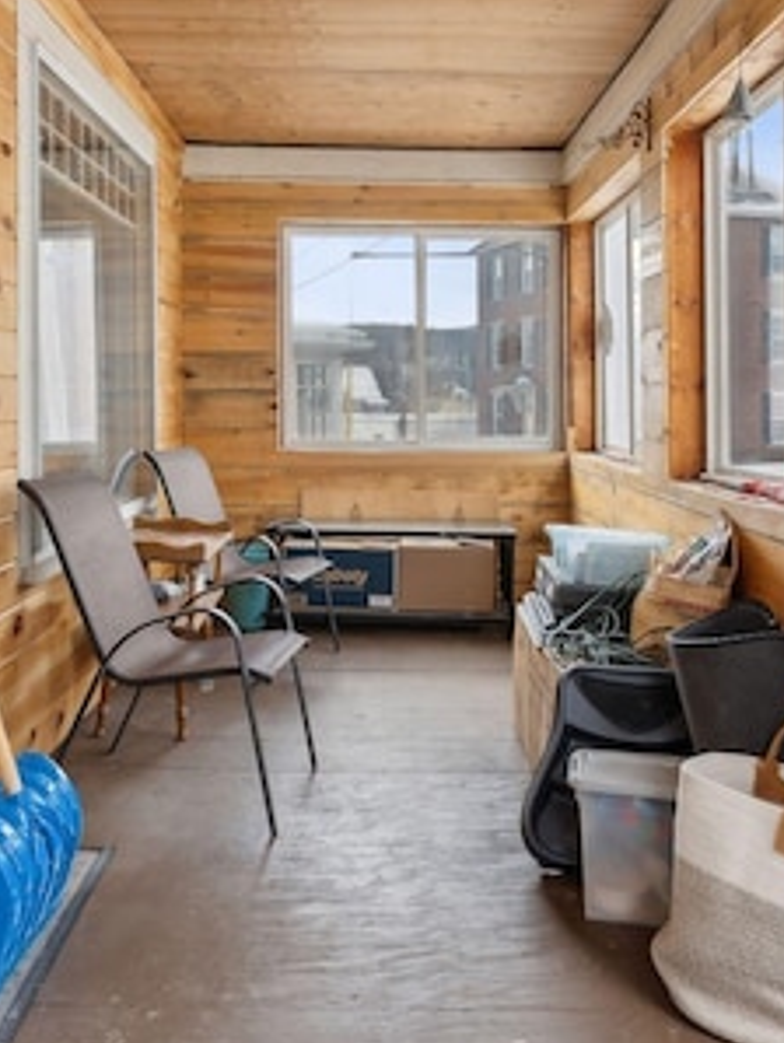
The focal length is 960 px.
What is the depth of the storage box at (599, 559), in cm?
304.4
